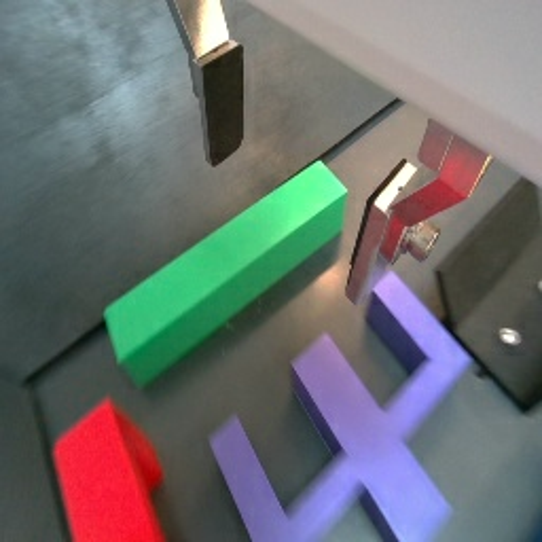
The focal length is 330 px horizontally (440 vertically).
The actual distance between the spot at (119, 246) and the spot at (100, 174) is close to 46 mm.
The actual distance between the spot at (170, 515) and the spot at (83, 68) is close to 256 mm.
The actual distance between the spot at (305, 51) and the spot at (526, 492) is close to 316 mm.
The spot at (170, 515) appears at a camera distance of 211 mm.
The distance from the camera to the spot at (119, 246) is 273 mm.
